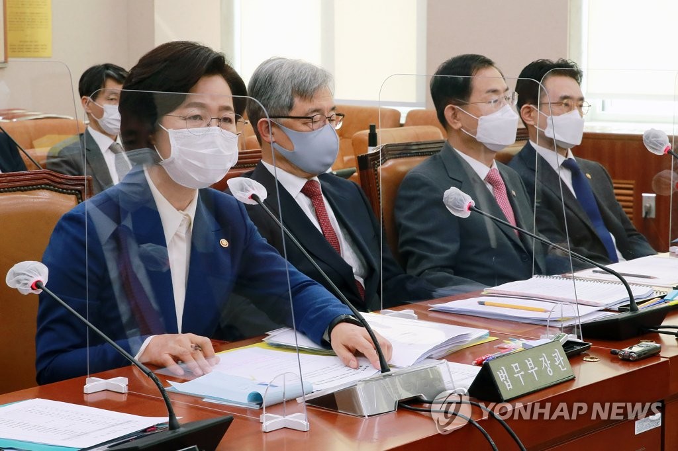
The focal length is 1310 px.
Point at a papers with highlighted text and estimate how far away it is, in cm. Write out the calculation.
Pixel: (400, 337)
Edge pixels: (265, 337), (485, 337)
Span in the image = 485 - 265 = 220 px
Actual span: about 38.2 cm
Distance from the camera = focal length * actual span / span in the image = 1310 * 38.2 / 220 = 227.5 cm
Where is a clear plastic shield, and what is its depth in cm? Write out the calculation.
Pixel: (180, 263)
Edge pixels: (126, 92), (226, 410)
Span in the image = sqrt((226 - 126)^2 + (410 - 92)^2) = 333 px
Actual span: about 50.9 cm
Distance from the camera = focal length * actual span / span in the image = 1310 * 50.9 / 333 = 200.2 cm
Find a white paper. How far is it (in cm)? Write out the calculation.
Pixel: (289, 364)
Edge pixels: (219, 362), (377, 371)
Span in the image = sqrt((377 - 219)^2 + (371 - 362)^2) = 158 px
Actual span: about 24.8 cm
Distance from the camera = focal length * actual span / span in the image = 1310 * 24.8 / 158 = 205.6 cm
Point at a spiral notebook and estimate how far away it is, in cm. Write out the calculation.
Pixel: (571, 290)
Edge pixels: (486, 289), (653, 293)
Span in the image = sqrt((653 - 486)^2 + (293 - 289)^2) = 167 px
Actual span: about 33.3 cm
Distance from the camera = focal length * actual span / span in the image = 1310 * 33.3 / 167 = 261.2 cm
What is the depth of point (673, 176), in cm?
302.9
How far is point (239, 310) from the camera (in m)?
2.029
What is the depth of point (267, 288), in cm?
201.8
